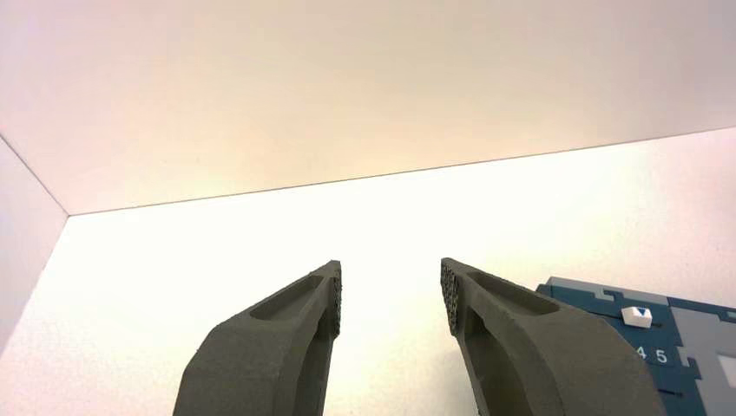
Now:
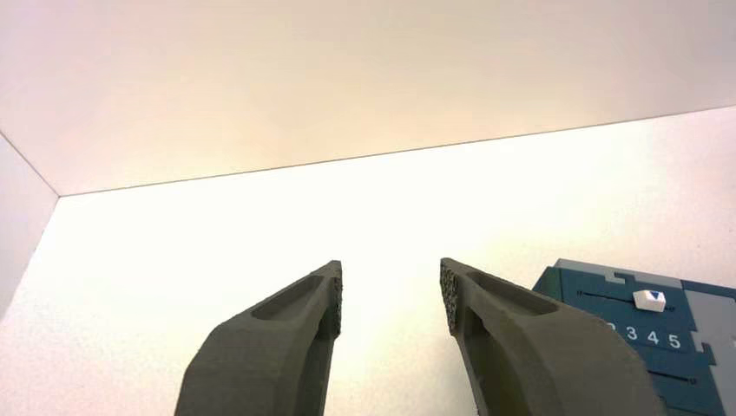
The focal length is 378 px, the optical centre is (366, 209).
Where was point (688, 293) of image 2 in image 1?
[674, 310]
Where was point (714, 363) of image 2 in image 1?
[700, 377]
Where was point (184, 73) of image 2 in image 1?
[194, 99]
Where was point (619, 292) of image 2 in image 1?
[608, 308]
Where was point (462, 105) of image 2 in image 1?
[458, 129]
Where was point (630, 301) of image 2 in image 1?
[618, 317]
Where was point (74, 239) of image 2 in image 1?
[82, 257]
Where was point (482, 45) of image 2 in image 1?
[476, 73]
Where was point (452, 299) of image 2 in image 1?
on the gripper
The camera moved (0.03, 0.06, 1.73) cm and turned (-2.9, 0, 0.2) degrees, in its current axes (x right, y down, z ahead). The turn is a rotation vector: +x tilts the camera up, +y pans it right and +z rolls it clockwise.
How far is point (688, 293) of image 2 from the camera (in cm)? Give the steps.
Same point in image 1: (674, 310)
Lens distortion: small
With the camera's turn undone = (674, 310) rotated by (2.9, 0, -0.2) degrees = (671, 289)
Disparity in x = 671 − 688 = -17 px
Pixels from centre = 671 − 366 = 305 px
Depth = (focal length × move right − pixels from centre × move ahead) ÷ disparity = (378 × 0.03 − 305 × 1.73) ÷ (-17) = (11.34 − 527.65) ÷ (-17) = -516.31 ÷ (-17) = 30.4 cm
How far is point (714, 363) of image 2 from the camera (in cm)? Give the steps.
Same point in image 1: (700, 377)
Lens distortion: small
With the camera's turn undone = (700, 377) rotated by (2.9, 0, -0.2) degrees = (694, 353)
Disparity in x = 694 − 714 = -20 px
Pixels from centre = 694 − 366 = 328 px
Depth = (focal length × move right − pixels from centre × move ahead) ÷ disparity = (378 × 0.03 − 328 × 1.73) ÷ (-20) = (11.34 − 567.44) ÷ (-20) = -556.1 ÷ (-20) = 27.8 cm
